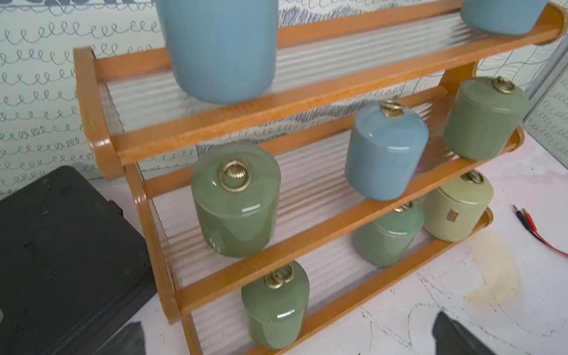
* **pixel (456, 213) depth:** 41.9 centimetres.
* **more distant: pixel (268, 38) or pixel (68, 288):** Pixel (68, 288).
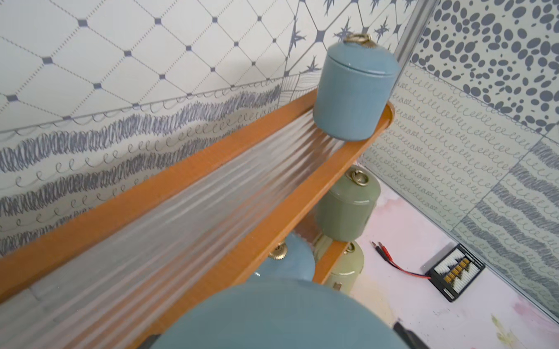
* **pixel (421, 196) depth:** 79.1 centimetres.
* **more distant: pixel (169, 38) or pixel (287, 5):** Pixel (287, 5).
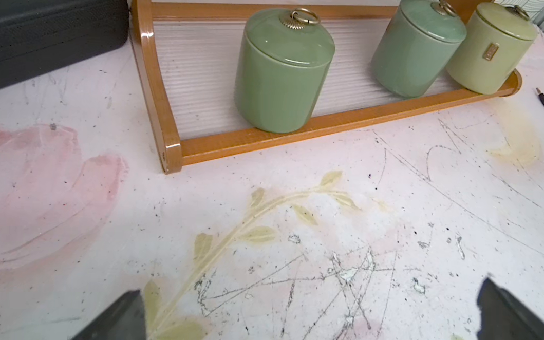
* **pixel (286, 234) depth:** 29.0 centimetres.
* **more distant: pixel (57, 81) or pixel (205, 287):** Pixel (57, 81).
